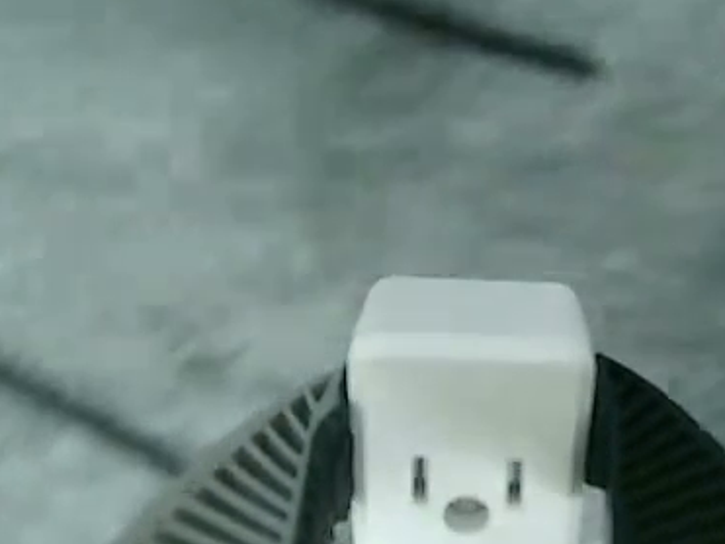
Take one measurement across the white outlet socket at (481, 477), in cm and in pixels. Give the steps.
Physical span ≈ 3.0 cm
Edge pixels: (354, 473), (584, 482)
Apparent span = √((584 − 354)² + (482 − 473)²) = 230 px
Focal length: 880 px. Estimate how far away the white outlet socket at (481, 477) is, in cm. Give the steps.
Depth = focal length × physical span ÷ apparent span = 880 × 3.0 ÷ 230 = 11.5 cm
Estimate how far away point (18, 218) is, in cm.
17.7
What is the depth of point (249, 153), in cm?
17.0
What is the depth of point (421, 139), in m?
0.169
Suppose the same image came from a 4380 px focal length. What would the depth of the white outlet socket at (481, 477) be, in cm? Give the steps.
Depth = focal length × physical span ÷ apparent span = 4380 × 3.0 ÷ 230 = 57.1 cm
